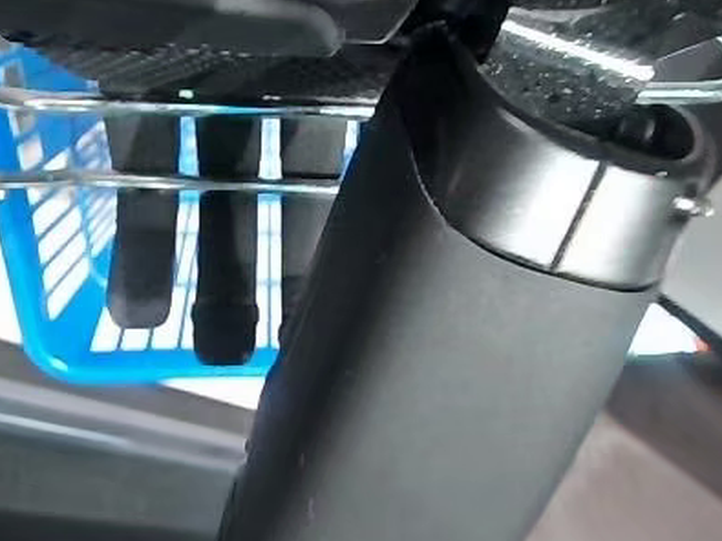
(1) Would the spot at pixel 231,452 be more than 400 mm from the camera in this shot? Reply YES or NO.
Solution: YES
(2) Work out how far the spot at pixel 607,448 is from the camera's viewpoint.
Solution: ~1140 mm
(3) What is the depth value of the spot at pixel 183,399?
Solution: ~893 mm
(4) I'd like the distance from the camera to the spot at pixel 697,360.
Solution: ~1062 mm
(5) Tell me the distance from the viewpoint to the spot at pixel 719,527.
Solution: ~996 mm
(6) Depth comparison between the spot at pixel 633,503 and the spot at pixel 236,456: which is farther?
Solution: the spot at pixel 633,503
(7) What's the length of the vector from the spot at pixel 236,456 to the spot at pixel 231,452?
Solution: ~11 mm
